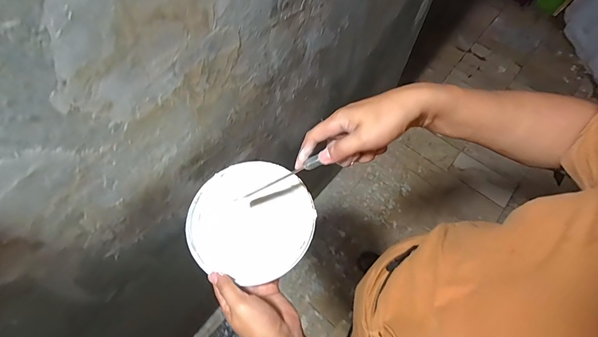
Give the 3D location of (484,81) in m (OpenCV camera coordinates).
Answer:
(1.105, -0.515, 1.920)

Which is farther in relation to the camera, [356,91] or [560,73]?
[560,73]

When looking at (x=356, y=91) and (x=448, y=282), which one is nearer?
(x=448, y=282)

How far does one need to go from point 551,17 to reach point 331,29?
226.1cm

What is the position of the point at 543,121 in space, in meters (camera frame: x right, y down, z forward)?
(0.286, -0.054, 0.377)

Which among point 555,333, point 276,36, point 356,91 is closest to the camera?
point 555,333

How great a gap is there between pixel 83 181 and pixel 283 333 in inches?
11.54

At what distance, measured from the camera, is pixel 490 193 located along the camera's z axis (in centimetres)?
155.9

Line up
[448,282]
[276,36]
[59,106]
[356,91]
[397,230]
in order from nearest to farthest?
[59,106] < [448,282] < [276,36] < [356,91] < [397,230]

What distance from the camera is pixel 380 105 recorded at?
0.359m

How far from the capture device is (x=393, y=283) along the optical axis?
1.342 feet

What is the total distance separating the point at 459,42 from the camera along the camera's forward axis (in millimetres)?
2063

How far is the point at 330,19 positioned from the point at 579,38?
2289mm

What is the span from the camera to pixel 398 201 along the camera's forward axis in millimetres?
1561

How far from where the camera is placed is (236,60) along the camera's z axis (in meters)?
0.456

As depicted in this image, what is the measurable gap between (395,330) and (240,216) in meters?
0.255

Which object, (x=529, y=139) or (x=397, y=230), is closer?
(x=529, y=139)

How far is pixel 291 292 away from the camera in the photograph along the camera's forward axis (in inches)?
54.26

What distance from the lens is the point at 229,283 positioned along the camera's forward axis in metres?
0.412

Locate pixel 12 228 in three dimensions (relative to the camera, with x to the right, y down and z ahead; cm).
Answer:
(-30.3, 6.3, 34.2)

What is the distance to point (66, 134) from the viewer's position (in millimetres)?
322

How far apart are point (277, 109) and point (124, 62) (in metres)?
0.357

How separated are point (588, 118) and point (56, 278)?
2.308ft
